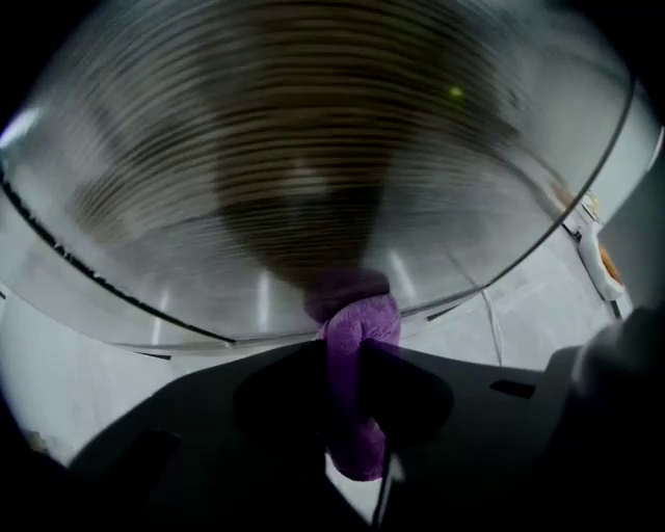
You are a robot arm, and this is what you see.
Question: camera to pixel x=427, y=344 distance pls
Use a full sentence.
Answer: Looking through the camera, pixel x=427, y=344 is about 349 millimetres away.

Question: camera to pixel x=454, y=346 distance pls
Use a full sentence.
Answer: Looking through the camera, pixel x=454, y=346 is about 340 millimetres away.

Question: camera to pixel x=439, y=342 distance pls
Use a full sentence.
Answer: Looking through the camera, pixel x=439, y=342 is about 350 millimetres away.

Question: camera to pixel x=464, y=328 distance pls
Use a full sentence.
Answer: Looking through the camera, pixel x=464, y=328 is about 357 millimetres away.

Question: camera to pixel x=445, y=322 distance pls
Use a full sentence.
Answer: Looking through the camera, pixel x=445, y=322 is about 366 millimetres away.

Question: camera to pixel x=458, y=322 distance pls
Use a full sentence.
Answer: Looking through the camera, pixel x=458, y=322 is about 365 millimetres away.

